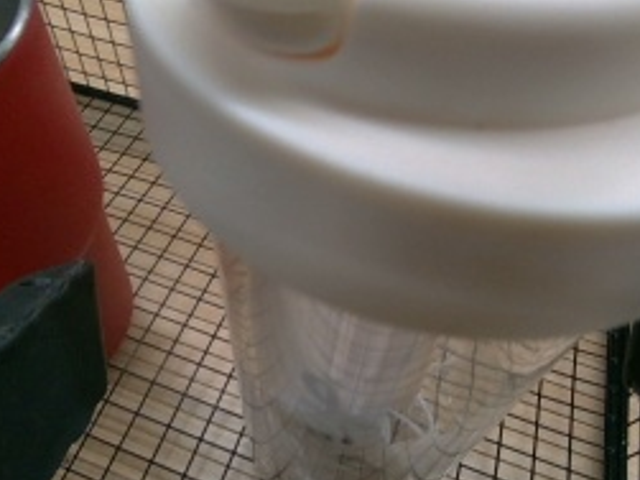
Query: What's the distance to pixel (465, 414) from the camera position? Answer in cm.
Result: 8.3
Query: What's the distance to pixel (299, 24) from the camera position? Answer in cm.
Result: 4.5
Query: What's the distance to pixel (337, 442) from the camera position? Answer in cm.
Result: 10.2
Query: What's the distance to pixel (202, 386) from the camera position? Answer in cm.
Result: 21.6
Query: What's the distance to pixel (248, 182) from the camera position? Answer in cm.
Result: 5.0
